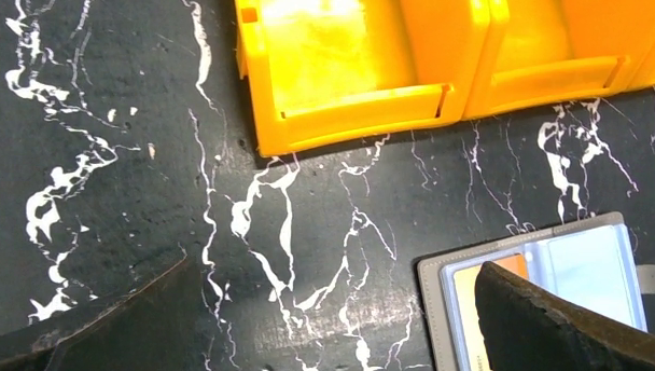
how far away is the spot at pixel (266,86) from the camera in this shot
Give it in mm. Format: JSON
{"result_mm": 221}
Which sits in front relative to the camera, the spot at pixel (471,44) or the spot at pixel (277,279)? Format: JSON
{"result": "spot at pixel (471,44)"}
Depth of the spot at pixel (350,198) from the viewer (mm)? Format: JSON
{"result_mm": 290}
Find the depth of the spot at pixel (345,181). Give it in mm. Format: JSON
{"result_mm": 290}
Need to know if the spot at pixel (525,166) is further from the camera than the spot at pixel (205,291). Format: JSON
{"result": true}
